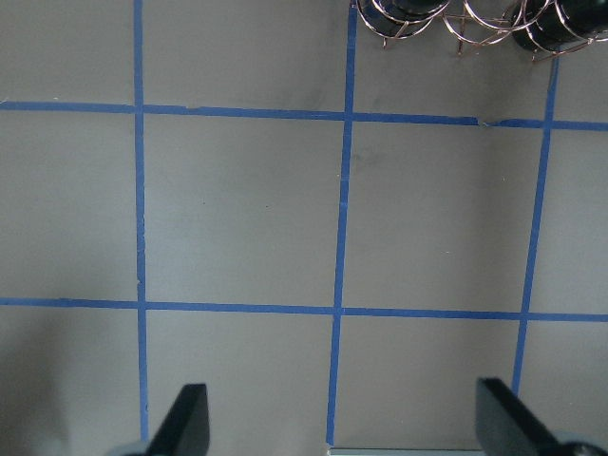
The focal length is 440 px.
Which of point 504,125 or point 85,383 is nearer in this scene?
point 504,125

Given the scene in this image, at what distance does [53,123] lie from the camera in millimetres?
511

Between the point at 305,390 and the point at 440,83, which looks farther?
the point at 305,390

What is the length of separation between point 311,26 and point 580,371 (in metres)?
0.55

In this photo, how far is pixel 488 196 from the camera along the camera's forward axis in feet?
1.75

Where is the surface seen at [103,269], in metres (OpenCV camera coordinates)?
(-0.254, 0.054, 0.539)

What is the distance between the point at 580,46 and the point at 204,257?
469mm

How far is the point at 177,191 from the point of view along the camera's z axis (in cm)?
52.5

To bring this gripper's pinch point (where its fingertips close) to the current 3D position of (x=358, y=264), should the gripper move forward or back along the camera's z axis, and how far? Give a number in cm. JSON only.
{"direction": "forward", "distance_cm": 38.3}

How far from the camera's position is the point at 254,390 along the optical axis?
0.57 m

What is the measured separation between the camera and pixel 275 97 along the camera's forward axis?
51.0cm

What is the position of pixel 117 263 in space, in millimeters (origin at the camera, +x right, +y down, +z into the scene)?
(-236, 47, 538)

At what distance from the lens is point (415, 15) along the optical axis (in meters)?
0.39

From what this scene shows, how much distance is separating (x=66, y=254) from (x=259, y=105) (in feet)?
0.98

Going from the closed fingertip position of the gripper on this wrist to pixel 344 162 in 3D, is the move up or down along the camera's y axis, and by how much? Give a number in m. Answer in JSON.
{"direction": "up", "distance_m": 0.134}

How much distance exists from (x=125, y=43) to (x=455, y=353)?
548 mm

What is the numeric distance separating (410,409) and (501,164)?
33.3cm

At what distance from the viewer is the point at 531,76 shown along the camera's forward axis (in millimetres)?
510

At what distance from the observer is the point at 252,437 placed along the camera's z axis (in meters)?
0.58

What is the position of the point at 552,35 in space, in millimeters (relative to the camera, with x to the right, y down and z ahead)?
(241, -188, 433)

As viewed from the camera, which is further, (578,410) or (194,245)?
(578,410)

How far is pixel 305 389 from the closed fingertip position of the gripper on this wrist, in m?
0.44

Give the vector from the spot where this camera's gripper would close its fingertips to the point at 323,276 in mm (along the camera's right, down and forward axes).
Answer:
(6, 4, 385)

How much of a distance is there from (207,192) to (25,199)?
219 mm

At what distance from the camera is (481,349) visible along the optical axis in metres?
0.56
